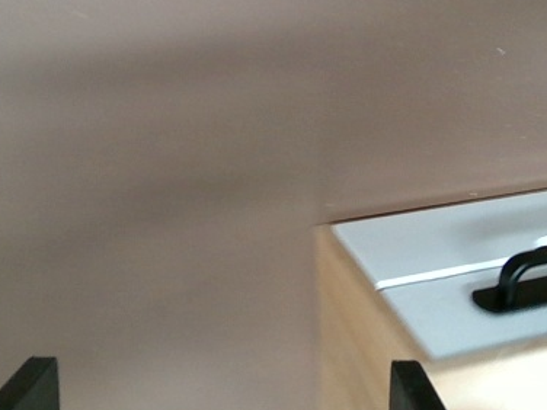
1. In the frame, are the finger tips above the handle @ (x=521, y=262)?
No.
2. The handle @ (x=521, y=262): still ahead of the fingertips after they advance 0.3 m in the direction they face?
No.
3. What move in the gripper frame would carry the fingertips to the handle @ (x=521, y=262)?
Right: 18.4 cm; down: 2.6 cm; forward: 21.2 cm.
